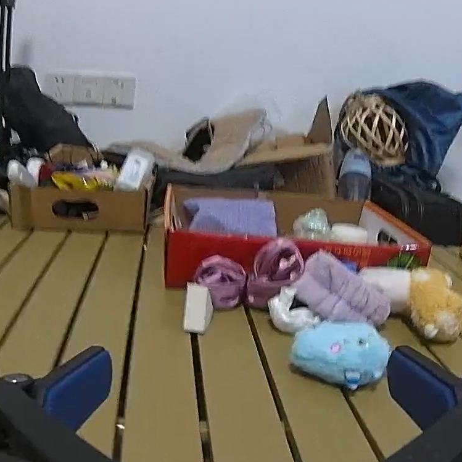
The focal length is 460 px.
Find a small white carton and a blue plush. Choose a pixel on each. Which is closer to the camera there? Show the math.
Small white carton: pixel (198, 308), depth: about 42.1 cm
Blue plush: pixel (340, 358), depth: about 35.2 cm
Depths: 35.2 < 42.1
Answer: blue plush
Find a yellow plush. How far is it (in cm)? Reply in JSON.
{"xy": [436, 305], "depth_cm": 43.9}
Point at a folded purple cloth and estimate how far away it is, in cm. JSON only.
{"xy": [232, 216], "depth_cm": 66.9}
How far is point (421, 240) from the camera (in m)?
0.56
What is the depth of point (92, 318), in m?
0.42
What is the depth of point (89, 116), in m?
1.16
